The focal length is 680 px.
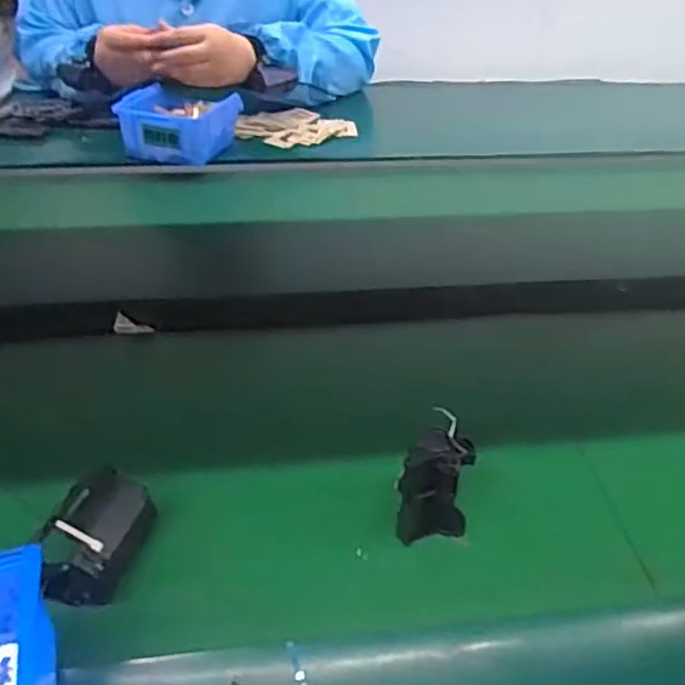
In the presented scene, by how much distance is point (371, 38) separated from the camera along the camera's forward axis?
3.569 feet

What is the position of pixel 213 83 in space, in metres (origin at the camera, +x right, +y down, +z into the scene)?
(-0.174, -0.352, 0.911)

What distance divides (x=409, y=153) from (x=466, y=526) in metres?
0.880

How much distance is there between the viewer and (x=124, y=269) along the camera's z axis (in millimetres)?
1060

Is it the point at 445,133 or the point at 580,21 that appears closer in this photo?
the point at 445,133

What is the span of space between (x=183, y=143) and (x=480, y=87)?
0.600 meters

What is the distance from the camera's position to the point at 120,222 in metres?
1.008

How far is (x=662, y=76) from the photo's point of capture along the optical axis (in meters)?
2.431

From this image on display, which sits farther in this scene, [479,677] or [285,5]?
[285,5]

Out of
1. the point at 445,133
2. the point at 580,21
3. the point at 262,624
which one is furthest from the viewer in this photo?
the point at 580,21

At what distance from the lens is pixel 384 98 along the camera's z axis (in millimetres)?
1153

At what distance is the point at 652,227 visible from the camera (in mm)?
1177

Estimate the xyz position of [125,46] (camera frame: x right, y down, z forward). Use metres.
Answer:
(-0.290, -0.396, 0.901)

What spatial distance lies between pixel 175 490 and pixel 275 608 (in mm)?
97

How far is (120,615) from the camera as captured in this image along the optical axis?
1.321ft

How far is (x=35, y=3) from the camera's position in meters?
1.102

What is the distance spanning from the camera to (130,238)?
103.3 centimetres

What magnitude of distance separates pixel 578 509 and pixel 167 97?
29.60 inches

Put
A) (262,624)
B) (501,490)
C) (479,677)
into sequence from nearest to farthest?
(479,677) → (262,624) → (501,490)

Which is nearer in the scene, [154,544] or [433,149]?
[154,544]

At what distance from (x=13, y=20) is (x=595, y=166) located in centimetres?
103.2

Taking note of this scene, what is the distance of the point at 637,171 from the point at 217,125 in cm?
73.6

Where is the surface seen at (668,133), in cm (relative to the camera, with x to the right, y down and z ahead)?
(56.2, -35.9, 114.1)
